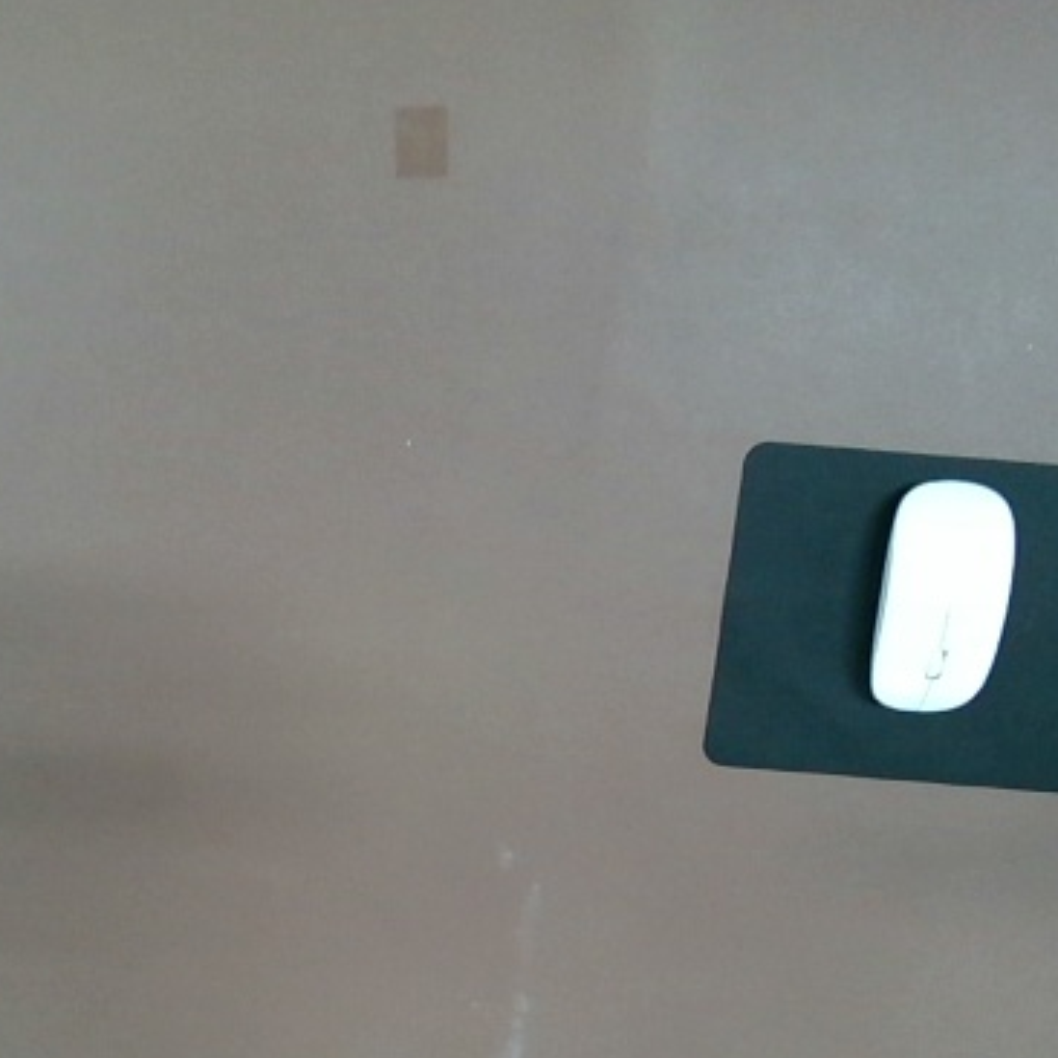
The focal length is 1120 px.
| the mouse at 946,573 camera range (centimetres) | 52.6 |
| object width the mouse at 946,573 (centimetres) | 5.9 |
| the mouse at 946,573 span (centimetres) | 11.0 |
